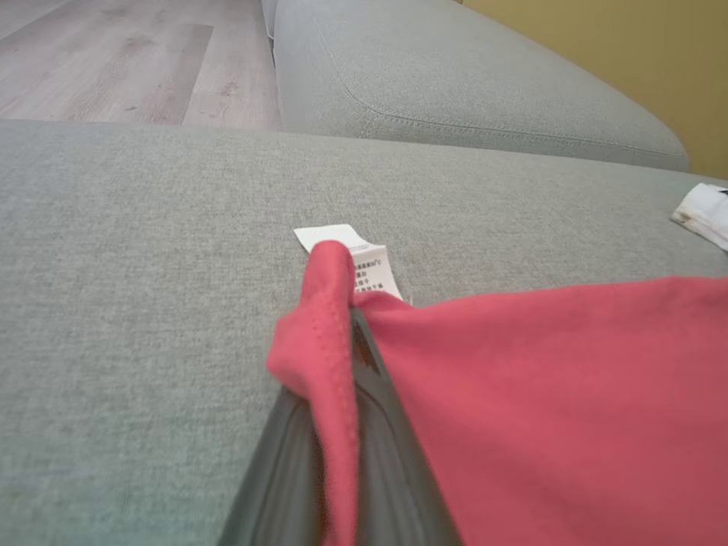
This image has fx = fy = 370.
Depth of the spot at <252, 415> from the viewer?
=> 4 inches
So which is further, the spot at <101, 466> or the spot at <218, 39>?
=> the spot at <218, 39>
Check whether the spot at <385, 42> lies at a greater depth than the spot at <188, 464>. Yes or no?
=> yes
